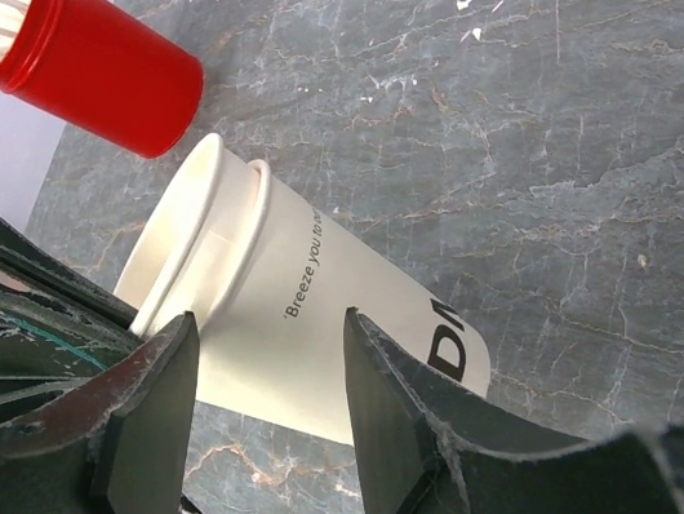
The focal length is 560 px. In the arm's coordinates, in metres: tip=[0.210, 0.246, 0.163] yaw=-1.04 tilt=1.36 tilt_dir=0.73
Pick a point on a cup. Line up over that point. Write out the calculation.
Cup: pixel (245, 260)
Spot straight below the gripper: (316, 339)
Offset right in the picture ≈ -0.002 m
Offset up in the picture ≈ 0.016 m
Picture right, in the arm's axes = (cos(yaw), sin(yaw)) = (cos(-1.04), sin(-1.04)) = (0.506, -0.862)
Picture up, in the arm's axes = (-sin(yaw), cos(yaw)) = (0.862, 0.506)
Move = offset right × picture right + offset up × picture up = -0.002 × (0.506, -0.862) + 0.016 × (0.862, 0.506) = (0.013, 0.010) m
New position = tip + move = (0.210, 0.246) + (0.013, 0.010) = (0.223, 0.256) m
Length of the move = √(0.013² + 0.010²) = 0.016 m
Lined up to begin with (within 0.02 m)? 0.016 < 0.02, so yes
